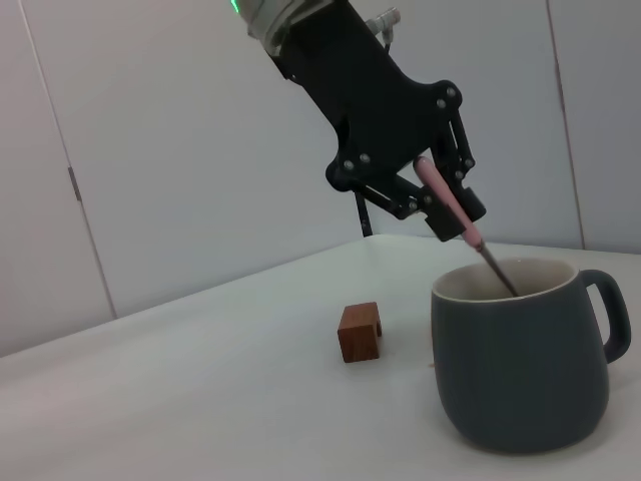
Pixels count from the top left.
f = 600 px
If I'm looking through this camera, how far away is the spot at (269, 466)?
a) 54.0 cm b) 37.4 cm

b) 37.4 cm

How far into the scene is the spot at (162, 45), counting from the camera?
a) 47.0 cm b) 148.9 cm c) 26.4 cm d) 83.7 cm

d) 83.7 cm

The spot at (199, 35) further away than the spot at (451, 208)?
a) Yes b) No

a) Yes

I need to know: is the spot at (178, 22) nearer the camera than the pink spoon located at (434, 180) is?
a) No b) Yes

a) No

Need the camera-distance difference: the spot at (249, 59) minus the spot at (283, 354).
a) 33.6 cm b) 15.9 cm

a) 33.6 cm

